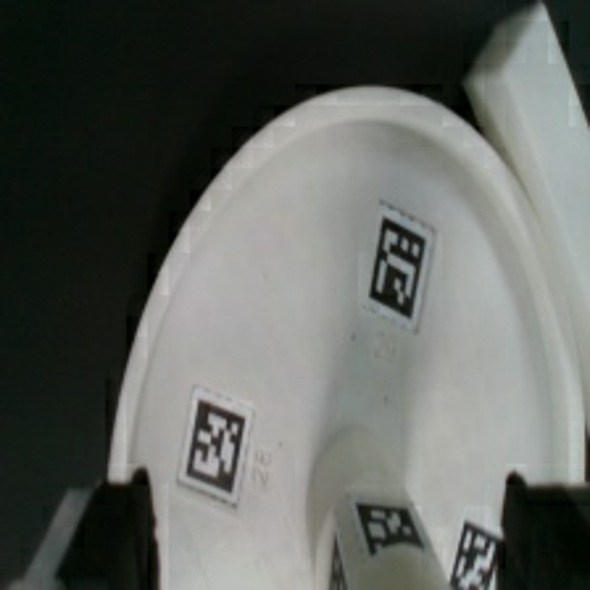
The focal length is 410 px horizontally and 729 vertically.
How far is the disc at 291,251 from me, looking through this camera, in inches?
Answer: 6.8
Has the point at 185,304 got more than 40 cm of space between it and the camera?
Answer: no
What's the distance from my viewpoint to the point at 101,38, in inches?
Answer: 6.3
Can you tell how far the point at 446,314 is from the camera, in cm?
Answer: 18.3
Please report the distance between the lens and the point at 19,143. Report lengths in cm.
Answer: 16.0
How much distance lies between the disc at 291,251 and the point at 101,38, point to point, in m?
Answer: 0.086
